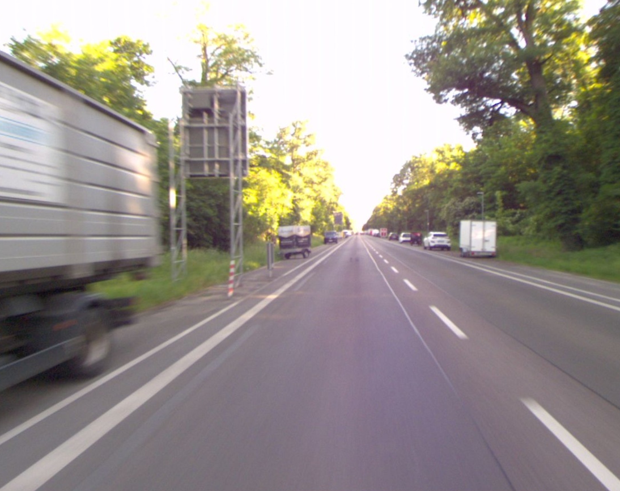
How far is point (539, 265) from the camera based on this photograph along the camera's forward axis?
2284 centimetres

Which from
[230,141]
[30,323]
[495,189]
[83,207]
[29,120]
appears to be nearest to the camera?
[29,120]

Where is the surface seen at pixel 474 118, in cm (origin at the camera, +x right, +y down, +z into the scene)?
(1096, -828, 3277)

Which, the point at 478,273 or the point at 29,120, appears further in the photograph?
the point at 478,273

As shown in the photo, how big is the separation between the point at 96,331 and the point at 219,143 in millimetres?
11428

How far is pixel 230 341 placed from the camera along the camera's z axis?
8389mm

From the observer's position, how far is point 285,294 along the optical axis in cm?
1431

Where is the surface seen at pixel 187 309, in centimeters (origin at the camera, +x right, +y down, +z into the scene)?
(-280, 148, 1257)

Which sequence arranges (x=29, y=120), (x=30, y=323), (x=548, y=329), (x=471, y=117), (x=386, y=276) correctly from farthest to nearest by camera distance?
(x=471, y=117), (x=386, y=276), (x=548, y=329), (x=30, y=323), (x=29, y=120)

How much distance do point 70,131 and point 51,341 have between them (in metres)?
2.23

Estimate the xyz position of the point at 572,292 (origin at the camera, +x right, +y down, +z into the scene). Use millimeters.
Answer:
(7274, 1266, 13535)

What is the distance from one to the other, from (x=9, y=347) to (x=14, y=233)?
5.13 ft

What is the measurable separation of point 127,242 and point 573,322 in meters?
7.49

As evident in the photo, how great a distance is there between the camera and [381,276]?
18593mm

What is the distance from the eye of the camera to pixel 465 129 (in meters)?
33.0

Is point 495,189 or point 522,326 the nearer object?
point 522,326

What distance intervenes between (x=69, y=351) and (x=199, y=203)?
27.7 meters

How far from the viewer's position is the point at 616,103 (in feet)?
91.4

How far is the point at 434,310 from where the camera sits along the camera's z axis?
1047 centimetres

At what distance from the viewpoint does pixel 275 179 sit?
169 ft

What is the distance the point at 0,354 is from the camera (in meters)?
5.51

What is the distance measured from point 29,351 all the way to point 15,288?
107 cm

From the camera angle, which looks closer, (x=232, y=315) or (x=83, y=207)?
(x=83, y=207)
